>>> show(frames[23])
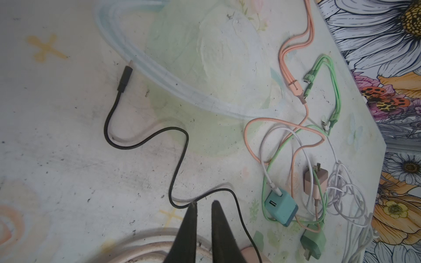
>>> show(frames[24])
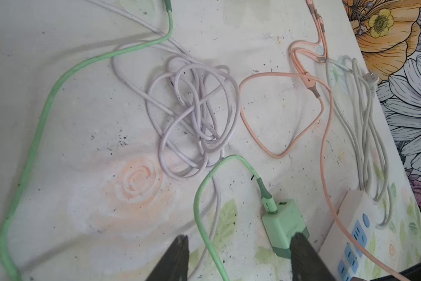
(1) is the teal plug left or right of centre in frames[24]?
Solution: Right.
